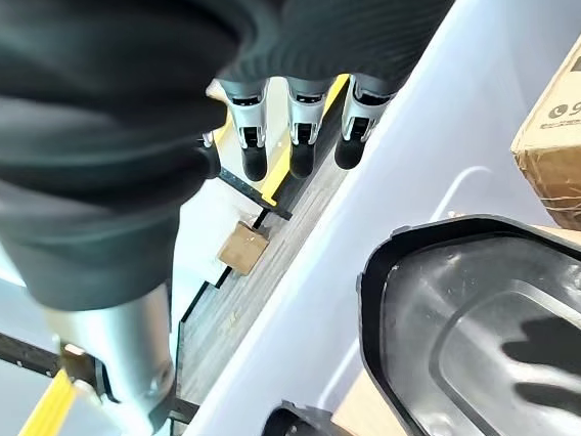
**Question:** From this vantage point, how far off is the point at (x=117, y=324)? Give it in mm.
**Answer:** Close to 64 mm.

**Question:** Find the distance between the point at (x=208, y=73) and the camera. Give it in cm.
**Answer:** It's roughly 5.4 cm from the lens.

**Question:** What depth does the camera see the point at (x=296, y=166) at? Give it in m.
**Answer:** That's 0.185 m.

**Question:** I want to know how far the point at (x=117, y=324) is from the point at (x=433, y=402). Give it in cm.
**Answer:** Roughly 15.5 cm.

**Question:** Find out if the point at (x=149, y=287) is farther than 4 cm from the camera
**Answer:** yes

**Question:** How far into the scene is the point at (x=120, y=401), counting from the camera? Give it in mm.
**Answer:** Roughly 76 mm.

